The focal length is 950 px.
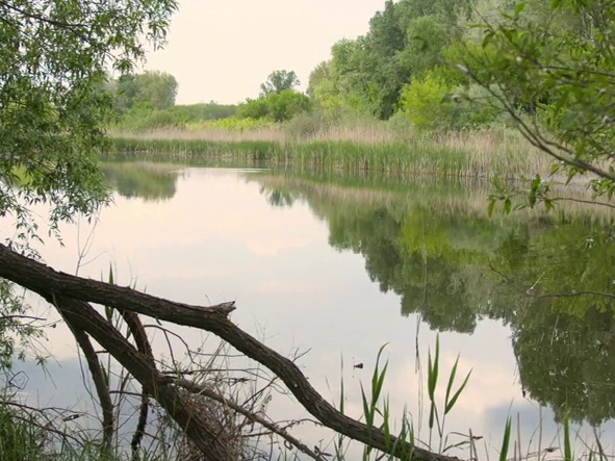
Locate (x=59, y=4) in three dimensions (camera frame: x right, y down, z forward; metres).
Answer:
(-1.27, -1.16, 4.93)

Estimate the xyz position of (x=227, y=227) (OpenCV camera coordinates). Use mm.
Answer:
(-1266, -48, 15093)

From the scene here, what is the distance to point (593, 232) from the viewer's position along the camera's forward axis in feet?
13.6

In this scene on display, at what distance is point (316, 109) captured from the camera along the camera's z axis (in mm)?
46231

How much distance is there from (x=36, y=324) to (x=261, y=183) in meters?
18.1

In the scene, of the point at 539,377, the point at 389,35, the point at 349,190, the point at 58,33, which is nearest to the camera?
the point at 58,33

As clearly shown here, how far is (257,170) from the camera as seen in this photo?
102ft

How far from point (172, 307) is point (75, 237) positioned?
933cm

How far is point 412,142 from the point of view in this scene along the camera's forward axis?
26.5 metres

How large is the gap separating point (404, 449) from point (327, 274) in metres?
7.52

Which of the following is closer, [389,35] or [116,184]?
[116,184]

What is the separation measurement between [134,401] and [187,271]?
5624 millimetres

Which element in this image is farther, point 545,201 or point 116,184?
point 116,184

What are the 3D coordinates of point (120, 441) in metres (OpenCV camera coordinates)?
(-0.90, 1.01, 4.56)

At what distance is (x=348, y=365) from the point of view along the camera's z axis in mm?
6861

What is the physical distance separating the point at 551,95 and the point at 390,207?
16310 millimetres

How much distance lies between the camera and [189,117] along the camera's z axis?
63.3m

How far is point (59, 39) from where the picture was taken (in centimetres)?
502

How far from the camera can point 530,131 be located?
2158 mm

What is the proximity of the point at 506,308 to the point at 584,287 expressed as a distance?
0.79 metres

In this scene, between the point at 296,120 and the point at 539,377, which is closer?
the point at 539,377

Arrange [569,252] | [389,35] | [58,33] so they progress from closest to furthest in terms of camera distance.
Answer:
[58,33], [569,252], [389,35]

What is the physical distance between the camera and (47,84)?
5164mm
